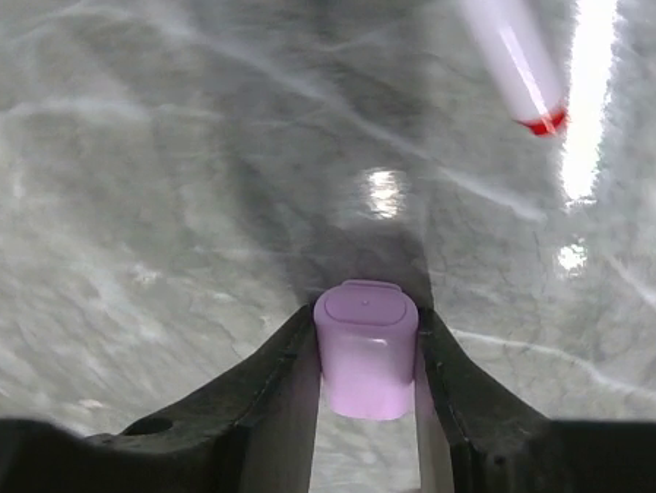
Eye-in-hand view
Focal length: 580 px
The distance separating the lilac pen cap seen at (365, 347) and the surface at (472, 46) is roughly 6.8 cm.
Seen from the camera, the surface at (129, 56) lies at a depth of 10.5 cm.
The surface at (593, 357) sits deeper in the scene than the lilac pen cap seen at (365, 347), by 2.3 cm.
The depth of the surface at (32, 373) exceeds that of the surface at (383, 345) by 5.9 cm.
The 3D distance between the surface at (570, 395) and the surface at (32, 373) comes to 16.6 cm.
